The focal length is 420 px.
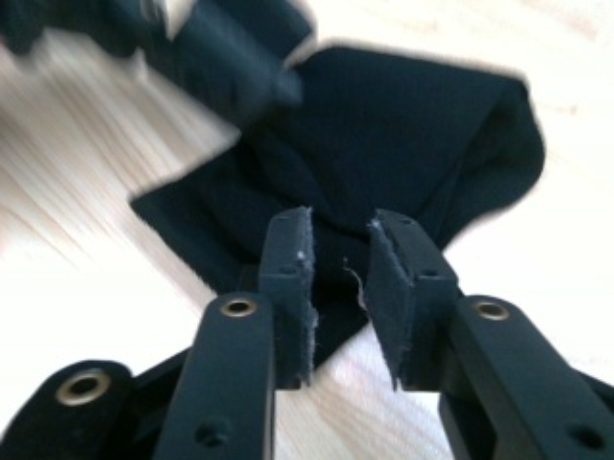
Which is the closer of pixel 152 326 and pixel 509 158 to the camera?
pixel 152 326

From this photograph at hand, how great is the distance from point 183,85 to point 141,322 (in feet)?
0.272

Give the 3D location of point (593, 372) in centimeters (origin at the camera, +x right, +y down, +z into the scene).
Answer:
(9.7, 4.8, 14.0)

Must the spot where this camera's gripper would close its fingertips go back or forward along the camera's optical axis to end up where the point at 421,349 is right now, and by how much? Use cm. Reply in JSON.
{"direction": "back", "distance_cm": 3.1}

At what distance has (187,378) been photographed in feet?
0.188

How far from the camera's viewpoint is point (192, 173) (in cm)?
17.0

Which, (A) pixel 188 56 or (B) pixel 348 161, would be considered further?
(B) pixel 348 161

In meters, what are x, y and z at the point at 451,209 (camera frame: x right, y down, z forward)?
(0.057, -0.008, 0.163)

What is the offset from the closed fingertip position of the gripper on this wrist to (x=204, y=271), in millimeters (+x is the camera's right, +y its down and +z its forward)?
(-45, 6, 36)

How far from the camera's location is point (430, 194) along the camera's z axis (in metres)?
0.159

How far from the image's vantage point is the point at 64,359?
5.53 inches

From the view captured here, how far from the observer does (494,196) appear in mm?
169

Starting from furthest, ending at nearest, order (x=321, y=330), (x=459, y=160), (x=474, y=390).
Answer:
(x=459, y=160)
(x=321, y=330)
(x=474, y=390)

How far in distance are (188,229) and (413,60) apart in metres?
0.114

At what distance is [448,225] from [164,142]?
12.6 cm

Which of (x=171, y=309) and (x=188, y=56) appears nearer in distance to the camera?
(x=188, y=56)

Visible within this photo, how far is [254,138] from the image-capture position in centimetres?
17.4

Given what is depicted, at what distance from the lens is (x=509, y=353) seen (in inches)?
2.45

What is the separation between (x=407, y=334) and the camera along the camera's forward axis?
0.080m

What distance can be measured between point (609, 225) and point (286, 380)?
0.507ft

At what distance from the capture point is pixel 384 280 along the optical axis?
0.302 feet

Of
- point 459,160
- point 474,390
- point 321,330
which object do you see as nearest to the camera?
point 474,390

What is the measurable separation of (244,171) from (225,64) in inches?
2.40

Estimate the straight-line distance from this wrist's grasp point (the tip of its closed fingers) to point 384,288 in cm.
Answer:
2.2

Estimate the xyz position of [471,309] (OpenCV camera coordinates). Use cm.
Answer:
(2.9, 1.4, 7.3)

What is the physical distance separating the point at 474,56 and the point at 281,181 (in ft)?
0.420

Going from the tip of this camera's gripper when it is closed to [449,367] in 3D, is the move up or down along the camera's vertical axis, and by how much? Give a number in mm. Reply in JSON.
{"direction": "down", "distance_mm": 17}
